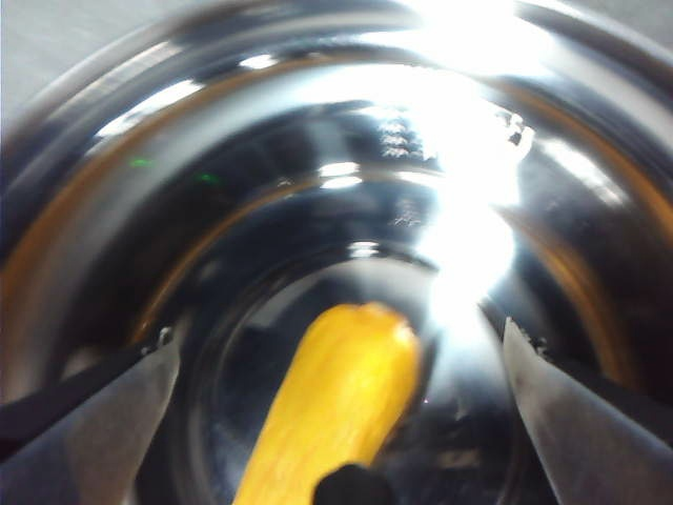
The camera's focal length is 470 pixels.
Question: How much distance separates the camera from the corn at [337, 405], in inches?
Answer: Roughly 6.0 in.

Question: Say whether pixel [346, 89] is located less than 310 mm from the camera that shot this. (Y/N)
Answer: Y

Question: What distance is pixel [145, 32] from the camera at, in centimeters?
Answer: It's about 14.3 cm away.

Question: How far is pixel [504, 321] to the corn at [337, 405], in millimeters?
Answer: Best guess: 83 mm.

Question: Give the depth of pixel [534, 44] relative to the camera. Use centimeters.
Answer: I'd estimate 12.3 cm.

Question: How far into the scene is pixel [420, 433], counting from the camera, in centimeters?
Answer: I'd say 19.0 cm.

